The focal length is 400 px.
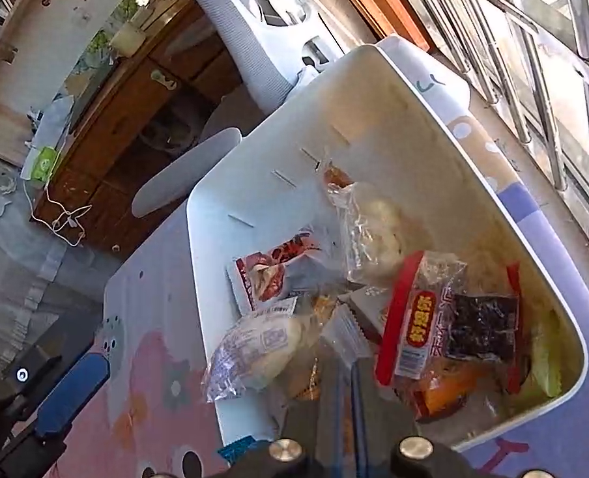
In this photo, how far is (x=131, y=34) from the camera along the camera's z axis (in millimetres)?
960

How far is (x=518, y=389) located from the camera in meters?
0.184

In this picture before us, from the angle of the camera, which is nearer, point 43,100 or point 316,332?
point 316,332

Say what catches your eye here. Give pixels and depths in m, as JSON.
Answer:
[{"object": "dark packet", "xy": [481, 329], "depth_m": 0.199}, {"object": "pale bun", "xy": [256, 342], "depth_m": 0.258}, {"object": "pink cartoon tablecloth", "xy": [132, 404], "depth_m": 0.522}, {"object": "red-edged packet", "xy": [416, 323], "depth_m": 0.214}]

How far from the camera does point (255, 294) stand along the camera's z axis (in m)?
0.336

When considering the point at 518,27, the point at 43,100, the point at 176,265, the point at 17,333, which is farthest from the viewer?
the point at 17,333

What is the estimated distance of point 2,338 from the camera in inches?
65.70

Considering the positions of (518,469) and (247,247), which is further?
(247,247)

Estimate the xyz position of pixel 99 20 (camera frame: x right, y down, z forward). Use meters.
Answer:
(-0.806, -0.880, 1.290)

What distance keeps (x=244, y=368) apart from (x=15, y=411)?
16.3 centimetres

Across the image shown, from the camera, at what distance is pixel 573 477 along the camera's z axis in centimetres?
17.3

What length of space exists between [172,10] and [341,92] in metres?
0.889

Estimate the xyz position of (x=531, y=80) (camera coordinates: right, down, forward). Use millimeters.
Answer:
(252, -180, 354)

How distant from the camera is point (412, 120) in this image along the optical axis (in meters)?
0.356

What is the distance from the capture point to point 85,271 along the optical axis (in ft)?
5.154

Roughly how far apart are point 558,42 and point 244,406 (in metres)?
0.376

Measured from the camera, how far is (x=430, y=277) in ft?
0.722

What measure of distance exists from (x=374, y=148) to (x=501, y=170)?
130mm
